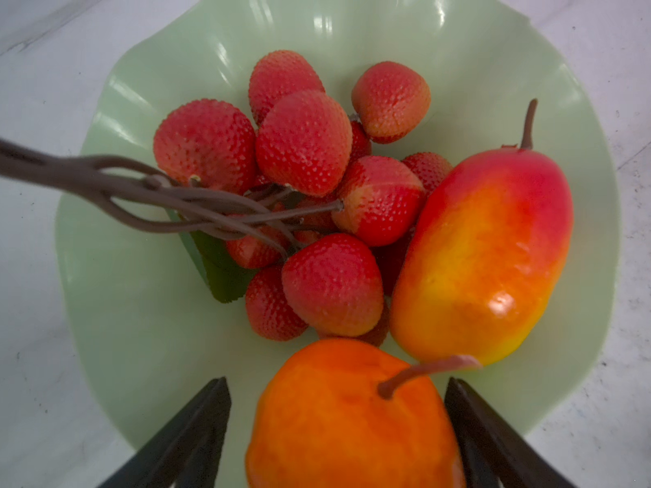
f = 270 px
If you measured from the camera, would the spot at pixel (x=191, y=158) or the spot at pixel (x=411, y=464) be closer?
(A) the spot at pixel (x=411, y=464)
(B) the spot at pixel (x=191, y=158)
A
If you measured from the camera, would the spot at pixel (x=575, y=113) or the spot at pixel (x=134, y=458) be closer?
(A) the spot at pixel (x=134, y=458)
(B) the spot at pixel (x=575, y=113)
A
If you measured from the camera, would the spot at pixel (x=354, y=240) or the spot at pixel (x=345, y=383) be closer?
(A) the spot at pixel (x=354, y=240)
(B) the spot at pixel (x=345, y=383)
B
